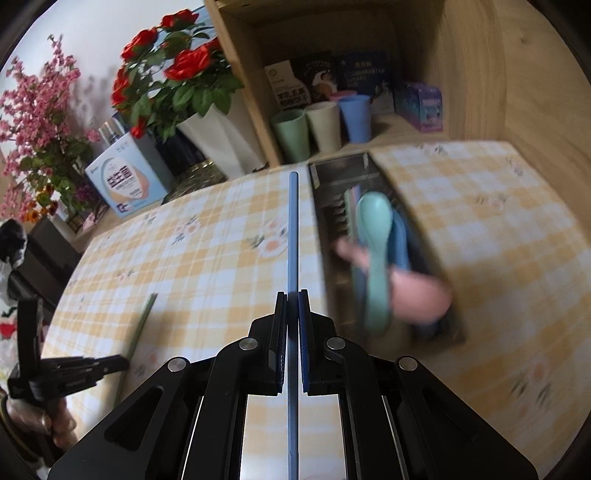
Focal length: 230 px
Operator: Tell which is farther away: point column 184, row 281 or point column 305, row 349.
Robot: Point column 184, row 281
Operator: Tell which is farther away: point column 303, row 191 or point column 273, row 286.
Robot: Point column 303, row 191
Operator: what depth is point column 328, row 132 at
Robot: Roughly 0.430m
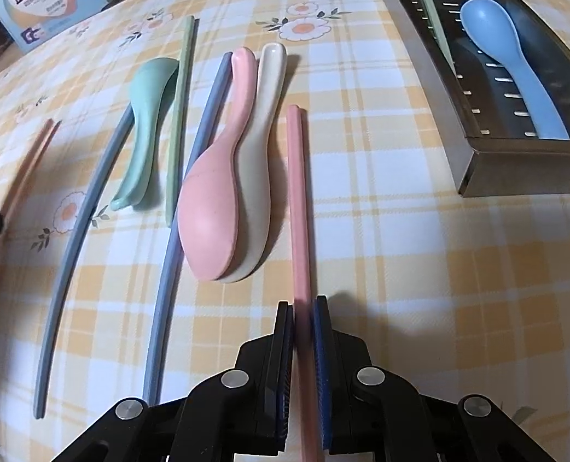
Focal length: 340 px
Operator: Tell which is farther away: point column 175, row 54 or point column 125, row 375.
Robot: Point column 175, row 54
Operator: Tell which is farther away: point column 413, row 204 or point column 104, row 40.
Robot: Point column 104, row 40
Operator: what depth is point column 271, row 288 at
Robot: Roughly 0.136m
